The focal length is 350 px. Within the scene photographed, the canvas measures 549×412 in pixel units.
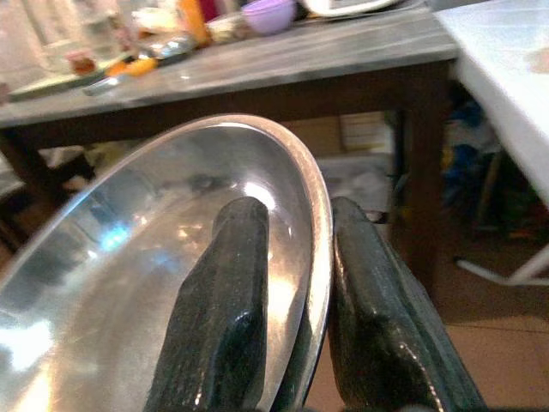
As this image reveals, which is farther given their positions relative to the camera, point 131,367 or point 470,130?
point 470,130

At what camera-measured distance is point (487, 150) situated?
2.783 feet

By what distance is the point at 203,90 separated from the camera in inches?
24.28

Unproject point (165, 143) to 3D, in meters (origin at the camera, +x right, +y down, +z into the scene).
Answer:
(-0.053, -0.029, 0.170)

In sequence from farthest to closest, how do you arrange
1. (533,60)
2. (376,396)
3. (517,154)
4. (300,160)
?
1. (533,60)
2. (517,154)
3. (300,160)
4. (376,396)

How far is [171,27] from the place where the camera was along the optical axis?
0.967 meters

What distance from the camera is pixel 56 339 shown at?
0.163 meters

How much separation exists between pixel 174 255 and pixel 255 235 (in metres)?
0.106

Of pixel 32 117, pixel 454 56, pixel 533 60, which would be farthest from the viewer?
pixel 32 117

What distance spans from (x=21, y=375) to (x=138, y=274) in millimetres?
63

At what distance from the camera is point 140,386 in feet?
0.442

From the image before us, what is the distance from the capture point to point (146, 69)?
2.821ft

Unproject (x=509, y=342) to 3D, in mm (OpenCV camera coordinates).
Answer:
(565, 334, 845)

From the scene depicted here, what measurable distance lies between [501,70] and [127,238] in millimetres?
410

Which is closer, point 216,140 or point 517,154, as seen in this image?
point 216,140

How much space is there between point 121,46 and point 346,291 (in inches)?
51.34

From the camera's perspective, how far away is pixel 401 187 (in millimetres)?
1094

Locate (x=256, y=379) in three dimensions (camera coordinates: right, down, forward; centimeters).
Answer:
(-0.3, 3.3, 6.6)

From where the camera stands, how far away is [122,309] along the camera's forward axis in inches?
6.54

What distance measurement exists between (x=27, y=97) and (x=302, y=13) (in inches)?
30.87

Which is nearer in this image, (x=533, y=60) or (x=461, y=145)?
(x=533, y=60)

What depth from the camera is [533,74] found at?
348 millimetres
